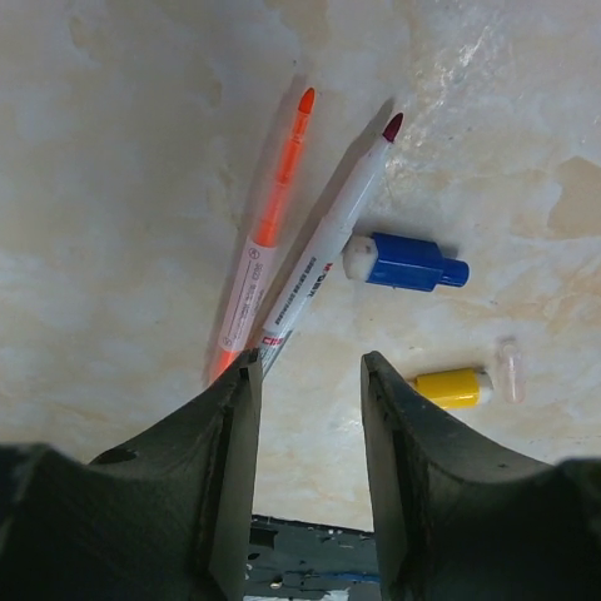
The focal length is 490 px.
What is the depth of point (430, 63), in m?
0.121
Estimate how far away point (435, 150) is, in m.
0.137
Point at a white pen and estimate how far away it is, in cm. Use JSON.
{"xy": [333, 232], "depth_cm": 14.4}
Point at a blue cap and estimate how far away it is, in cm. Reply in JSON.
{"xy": [411, 263], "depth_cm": 15.0}
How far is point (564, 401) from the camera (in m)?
0.232
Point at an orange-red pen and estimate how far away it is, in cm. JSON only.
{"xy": [256, 266], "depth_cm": 15.6}
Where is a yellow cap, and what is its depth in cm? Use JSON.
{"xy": [458, 388], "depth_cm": 20.2}
